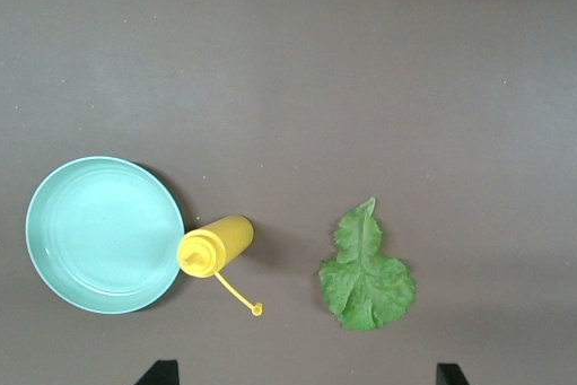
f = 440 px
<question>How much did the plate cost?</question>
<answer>Can't tell from the photo.</answer>
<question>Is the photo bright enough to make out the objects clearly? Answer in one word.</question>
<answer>Yes</answer>
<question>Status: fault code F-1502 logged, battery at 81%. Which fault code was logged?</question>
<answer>The logged fault code is F-1502.</answer>
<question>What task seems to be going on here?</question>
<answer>The gripper may be about to pick up or arrange the items on the surface, but no action is clearly under way.</answer>
<question>does the lettuce leaf seen at (x=366, y=272) fall within 29 cm of gripper tips
Yes or no?</question>
<answer>no</answer>
